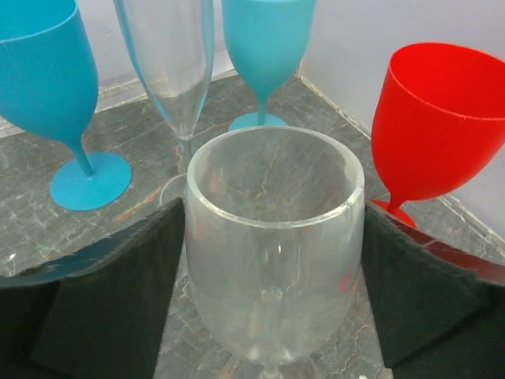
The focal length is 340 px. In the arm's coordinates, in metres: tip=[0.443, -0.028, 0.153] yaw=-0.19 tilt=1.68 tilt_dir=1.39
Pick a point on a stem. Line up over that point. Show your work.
Stem: at (77, 150)
Where the gripper would land: (256, 330)
Gap right in the image ~ -0.163 m
Gap up in the image ~ 0.128 m
Image right, in the arm's axes = (cos(yaw), sin(yaw)) = (cos(-0.19), sin(-0.19)) = (0.982, -0.189)
Image up, in the arm's axes = (-sin(yaw), cos(yaw)) = (0.189, 0.982)
Move = gap right * image right + gap up * image up = -0.163 * (0.982, -0.189) + 0.128 * (0.189, 0.982) = (-0.136, 0.157) m
Target = tip + move = (0.443, -0.028) + (-0.136, 0.157) = (0.307, 0.129) m
Distance to move = sqrt((-0.136)**2 + 0.157**2) = 0.208 m
Already lined up (within 0.02 m)? 0.208 >= 0.02, so no
